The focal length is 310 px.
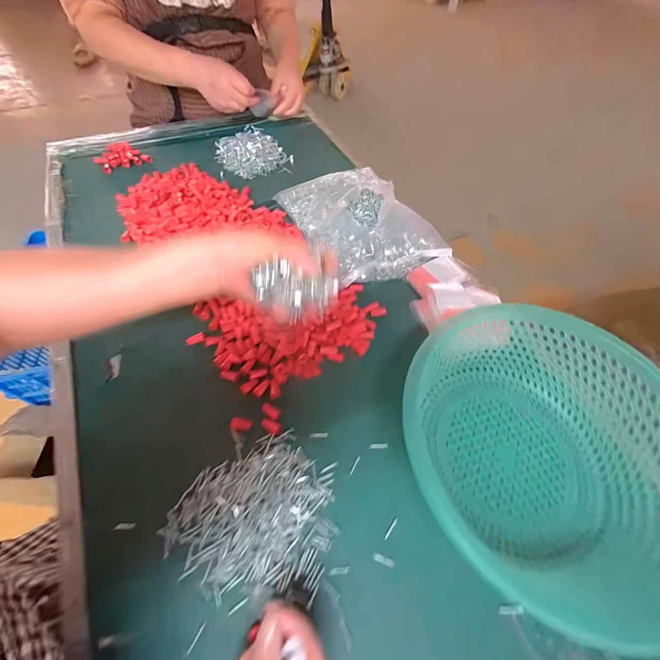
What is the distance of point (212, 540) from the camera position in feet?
0.984

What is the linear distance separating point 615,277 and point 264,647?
1.454m

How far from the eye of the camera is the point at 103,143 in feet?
2.243

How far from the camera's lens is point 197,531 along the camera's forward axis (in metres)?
0.305

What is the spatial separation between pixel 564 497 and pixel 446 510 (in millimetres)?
192

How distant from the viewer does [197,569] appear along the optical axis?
288mm

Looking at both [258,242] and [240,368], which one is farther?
[240,368]

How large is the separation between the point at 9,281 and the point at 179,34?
2.525ft

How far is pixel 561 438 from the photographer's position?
369 millimetres

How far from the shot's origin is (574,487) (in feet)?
1.107

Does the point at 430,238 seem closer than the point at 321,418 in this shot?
No

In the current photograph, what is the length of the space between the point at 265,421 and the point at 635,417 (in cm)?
39.8

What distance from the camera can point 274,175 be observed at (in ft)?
2.158

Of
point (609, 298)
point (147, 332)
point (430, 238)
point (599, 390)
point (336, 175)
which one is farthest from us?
point (609, 298)

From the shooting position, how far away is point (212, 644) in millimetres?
262

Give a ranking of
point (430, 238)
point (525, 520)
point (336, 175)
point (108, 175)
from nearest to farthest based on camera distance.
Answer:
point (525, 520), point (430, 238), point (336, 175), point (108, 175)

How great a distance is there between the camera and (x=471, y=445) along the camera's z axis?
358 millimetres

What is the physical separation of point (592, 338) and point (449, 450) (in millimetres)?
197

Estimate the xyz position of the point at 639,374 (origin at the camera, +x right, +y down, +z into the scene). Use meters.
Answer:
(0.317, 0.046, 0.317)

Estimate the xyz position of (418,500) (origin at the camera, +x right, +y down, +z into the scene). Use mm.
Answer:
(92, 177, 322)

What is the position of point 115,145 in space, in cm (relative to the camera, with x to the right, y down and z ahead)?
(-45.5, -39.2, 65.8)

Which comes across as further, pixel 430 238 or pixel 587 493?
pixel 430 238

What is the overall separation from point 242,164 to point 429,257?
442 millimetres
